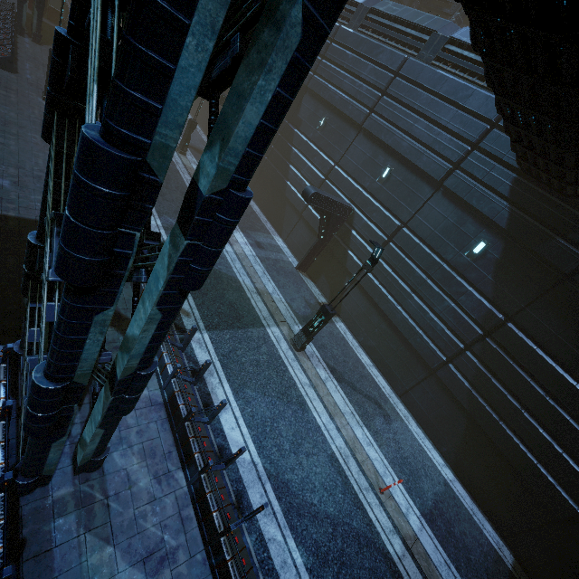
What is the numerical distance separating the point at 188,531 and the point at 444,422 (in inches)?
440

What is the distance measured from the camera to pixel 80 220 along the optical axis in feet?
7.26

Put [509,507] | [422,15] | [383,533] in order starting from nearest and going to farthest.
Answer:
[383,533] < [509,507] < [422,15]

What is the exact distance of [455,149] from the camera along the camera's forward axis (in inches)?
500

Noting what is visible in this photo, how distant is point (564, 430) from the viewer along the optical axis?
32.7ft

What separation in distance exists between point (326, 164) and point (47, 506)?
18245 mm

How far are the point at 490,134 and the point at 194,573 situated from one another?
55.1ft

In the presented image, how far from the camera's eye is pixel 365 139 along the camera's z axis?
16078 mm

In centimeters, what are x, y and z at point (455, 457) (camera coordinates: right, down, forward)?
(711, 719, 1241)

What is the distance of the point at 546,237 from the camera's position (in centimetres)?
1048

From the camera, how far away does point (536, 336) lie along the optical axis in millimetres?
10727

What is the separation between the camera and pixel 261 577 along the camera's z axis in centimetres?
621

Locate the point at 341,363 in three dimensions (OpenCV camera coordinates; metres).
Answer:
(2.44, 3.46, 13.60)

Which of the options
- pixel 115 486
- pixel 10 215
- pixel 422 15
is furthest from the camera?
pixel 422 15

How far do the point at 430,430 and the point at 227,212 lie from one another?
1439 cm

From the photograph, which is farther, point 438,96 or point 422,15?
point 422,15

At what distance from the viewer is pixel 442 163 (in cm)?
1305

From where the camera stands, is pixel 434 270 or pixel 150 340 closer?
pixel 150 340

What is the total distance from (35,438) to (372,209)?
50.0 feet

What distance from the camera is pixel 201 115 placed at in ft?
96.6

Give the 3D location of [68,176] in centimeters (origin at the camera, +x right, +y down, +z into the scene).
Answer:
(-323, -164, 423)

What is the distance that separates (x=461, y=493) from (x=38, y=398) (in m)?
14.7

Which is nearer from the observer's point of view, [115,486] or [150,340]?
[150,340]
